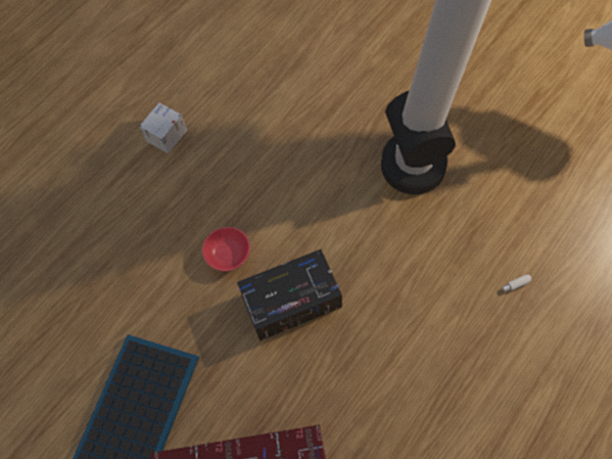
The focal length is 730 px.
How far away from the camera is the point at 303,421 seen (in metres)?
1.19

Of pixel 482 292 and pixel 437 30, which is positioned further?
pixel 482 292

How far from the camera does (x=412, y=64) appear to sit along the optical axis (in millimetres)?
1475

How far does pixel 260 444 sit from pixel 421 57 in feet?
1.95

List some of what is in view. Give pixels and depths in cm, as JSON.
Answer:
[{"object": "box", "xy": [290, 294], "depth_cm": 121.4}, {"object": "bowl", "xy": [226, 248], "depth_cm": 132.2}]

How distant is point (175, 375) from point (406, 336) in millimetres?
393

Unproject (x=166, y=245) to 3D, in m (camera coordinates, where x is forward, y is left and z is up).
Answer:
(1.335, 0.253, -0.030)

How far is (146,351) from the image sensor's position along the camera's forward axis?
4.068 ft

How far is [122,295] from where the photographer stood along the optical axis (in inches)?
51.17

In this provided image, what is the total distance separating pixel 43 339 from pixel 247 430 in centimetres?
39.0

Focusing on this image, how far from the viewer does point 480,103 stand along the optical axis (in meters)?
1.43

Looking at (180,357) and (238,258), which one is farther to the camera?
(238,258)

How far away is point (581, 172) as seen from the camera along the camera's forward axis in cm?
135.5

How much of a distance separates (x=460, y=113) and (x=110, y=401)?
0.83 meters

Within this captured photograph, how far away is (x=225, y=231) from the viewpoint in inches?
51.94

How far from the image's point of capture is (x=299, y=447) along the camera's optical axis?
2.916 ft

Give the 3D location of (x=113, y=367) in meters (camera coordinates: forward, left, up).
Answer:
(1.233, 0.320, -0.230)
